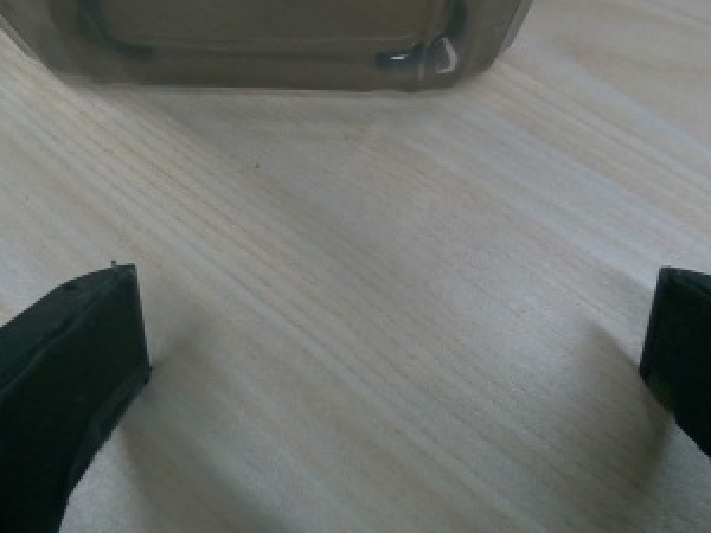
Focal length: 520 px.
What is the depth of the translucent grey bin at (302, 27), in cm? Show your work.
Real span ≈ 13.9 cm
Edge pixels: (5, 27), (517, 27)
Apparent span = 517 − 5 = 512 px
Depth = focal length × real span / apparent span = 520 × 13.9 / 512 = 14.1 cm
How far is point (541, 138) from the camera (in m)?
0.123
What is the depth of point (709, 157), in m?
0.121
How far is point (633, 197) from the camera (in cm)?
11.6
